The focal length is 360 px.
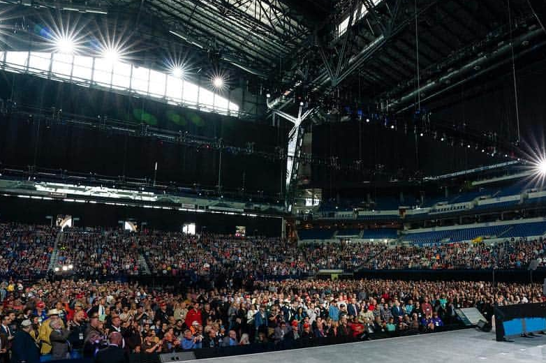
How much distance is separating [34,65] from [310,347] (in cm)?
3738

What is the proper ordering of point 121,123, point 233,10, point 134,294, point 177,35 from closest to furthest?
point 134,294, point 233,10, point 177,35, point 121,123

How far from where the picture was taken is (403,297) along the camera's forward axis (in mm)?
14623

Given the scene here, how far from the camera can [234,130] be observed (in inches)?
1616

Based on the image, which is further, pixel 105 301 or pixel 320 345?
pixel 105 301

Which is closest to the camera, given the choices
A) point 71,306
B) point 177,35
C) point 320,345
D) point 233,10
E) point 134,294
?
point 320,345

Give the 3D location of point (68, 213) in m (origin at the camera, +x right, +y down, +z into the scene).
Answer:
(-18.95, 3.09, 34.00)

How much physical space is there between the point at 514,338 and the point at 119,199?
33698 millimetres

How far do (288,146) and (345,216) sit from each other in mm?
11149

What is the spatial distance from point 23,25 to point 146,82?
13.6m

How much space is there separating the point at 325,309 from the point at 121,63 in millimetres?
34034

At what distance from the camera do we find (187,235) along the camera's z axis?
33.2 metres

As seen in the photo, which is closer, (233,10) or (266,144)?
(233,10)

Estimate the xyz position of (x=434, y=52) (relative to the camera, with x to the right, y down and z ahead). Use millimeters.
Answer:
(11780, -9290, 26781)

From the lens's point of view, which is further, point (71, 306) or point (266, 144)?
point (266, 144)

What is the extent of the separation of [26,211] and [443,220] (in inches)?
1693

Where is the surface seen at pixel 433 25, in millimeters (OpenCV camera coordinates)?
(9928, -9532, 22791)

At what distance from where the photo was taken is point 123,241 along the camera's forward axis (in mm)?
28532

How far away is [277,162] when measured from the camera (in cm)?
4303

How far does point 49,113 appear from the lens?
32829mm

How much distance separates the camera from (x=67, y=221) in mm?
33794

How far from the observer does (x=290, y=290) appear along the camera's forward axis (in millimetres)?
17273

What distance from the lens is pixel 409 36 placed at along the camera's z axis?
25.5m
